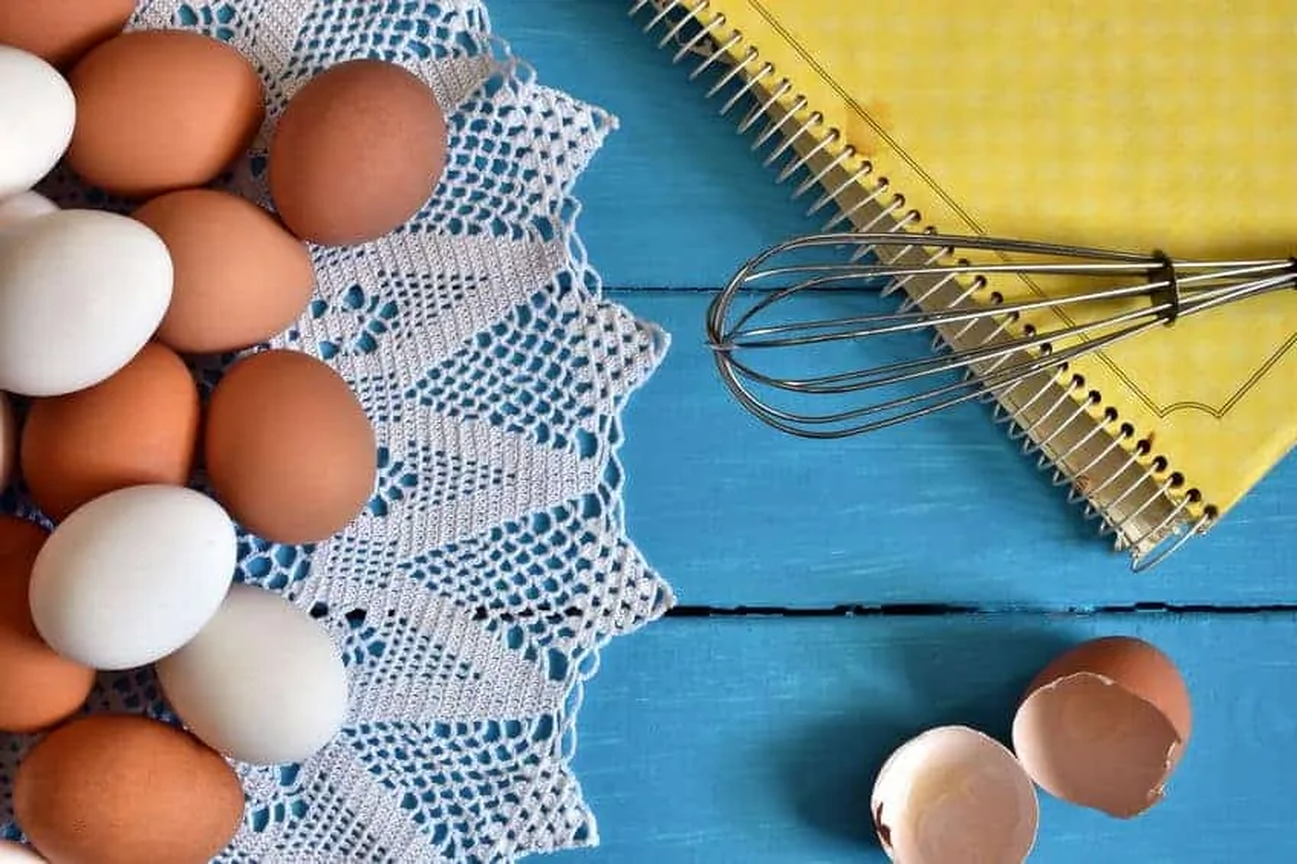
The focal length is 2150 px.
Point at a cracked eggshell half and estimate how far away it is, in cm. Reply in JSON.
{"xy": [1105, 725], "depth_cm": 58.5}
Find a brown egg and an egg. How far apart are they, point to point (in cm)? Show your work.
Brown egg: at (124, 794), depth ~ 53.3 cm
Egg: at (132, 575), depth ~ 52.4 cm
Gap in the image plane ~ 5.5 cm
Depth gap = 53.3 - 52.4 = 0.9 cm
Distance = sqrt(gap in the image plane**2 + depth gap**2) = sqrt(5.5**2 + 0.9**2) = 5.6 cm
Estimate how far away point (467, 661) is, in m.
0.584
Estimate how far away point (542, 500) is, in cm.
58.6
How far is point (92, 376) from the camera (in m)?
0.535
